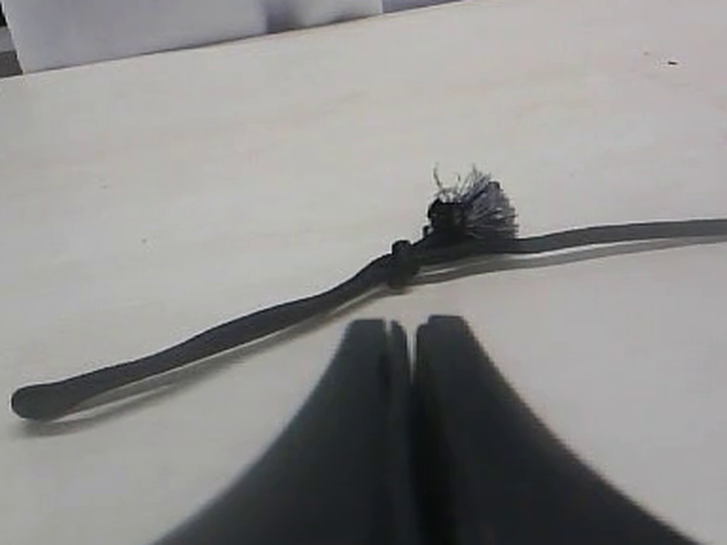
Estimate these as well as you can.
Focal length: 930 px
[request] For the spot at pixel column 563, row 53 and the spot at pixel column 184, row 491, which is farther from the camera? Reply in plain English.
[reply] The spot at pixel column 563, row 53 is further.
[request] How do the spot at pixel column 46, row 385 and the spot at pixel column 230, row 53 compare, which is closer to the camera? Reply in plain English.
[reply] The spot at pixel column 46, row 385 is nearer the lens.
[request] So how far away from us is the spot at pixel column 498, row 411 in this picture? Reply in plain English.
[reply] Roughly 95 millimetres from the viewpoint.
